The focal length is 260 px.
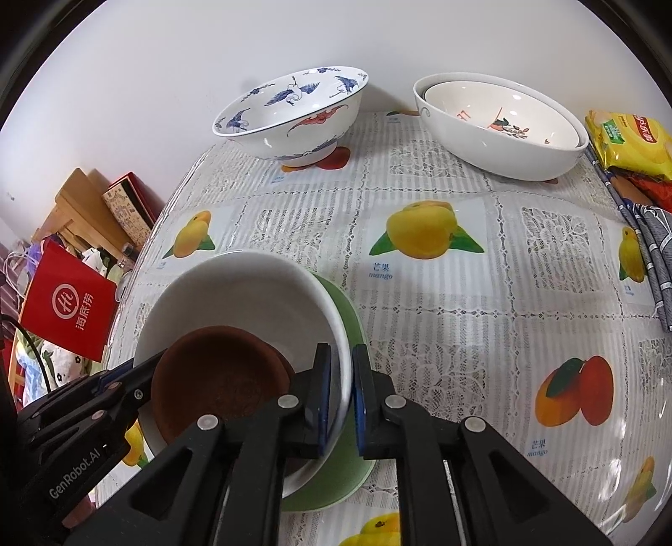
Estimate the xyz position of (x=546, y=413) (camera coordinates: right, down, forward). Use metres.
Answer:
(0.132, 0.082, 0.112)

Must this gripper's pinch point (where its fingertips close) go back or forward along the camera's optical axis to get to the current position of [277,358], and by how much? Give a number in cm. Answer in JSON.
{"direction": "back", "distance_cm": 2.3}

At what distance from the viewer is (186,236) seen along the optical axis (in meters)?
0.257

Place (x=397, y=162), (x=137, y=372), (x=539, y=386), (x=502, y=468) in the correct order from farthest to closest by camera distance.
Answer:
(x=397, y=162)
(x=539, y=386)
(x=137, y=372)
(x=502, y=468)

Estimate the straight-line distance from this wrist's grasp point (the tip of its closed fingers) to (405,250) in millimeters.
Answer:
95

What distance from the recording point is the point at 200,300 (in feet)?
0.431

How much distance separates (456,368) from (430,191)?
0.152m

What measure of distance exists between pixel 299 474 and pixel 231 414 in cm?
4.6

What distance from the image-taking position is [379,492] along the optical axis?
11.7 centimetres

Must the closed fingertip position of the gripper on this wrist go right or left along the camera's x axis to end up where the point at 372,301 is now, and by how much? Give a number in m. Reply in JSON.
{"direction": "right", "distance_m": 0.020}

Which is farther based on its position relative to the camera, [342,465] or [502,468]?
[342,465]

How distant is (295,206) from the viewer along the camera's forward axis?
23.7cm

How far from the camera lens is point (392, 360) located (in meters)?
0.154

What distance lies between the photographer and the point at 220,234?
0.795 ft

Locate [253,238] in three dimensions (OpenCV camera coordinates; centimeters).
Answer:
(-8.2, -4.4, 22.8)

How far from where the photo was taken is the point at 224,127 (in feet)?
0.754

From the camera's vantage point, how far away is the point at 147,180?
459mm

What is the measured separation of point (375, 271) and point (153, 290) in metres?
0.239

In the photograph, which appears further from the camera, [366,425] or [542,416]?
[542,416]

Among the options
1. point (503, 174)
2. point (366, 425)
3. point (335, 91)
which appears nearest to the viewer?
point (366, 425)

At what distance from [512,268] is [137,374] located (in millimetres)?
246

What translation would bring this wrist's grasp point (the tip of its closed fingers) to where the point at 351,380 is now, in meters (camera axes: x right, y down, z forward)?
(0.002, -0.003, -0.041)

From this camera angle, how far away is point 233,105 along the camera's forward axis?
0.246 metres

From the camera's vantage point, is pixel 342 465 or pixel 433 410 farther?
pixel 433 410

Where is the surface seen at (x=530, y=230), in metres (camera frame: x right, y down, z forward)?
(0.156, -0.046, 0.169)

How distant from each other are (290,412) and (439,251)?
0.154m

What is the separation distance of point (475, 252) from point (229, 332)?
0.171m
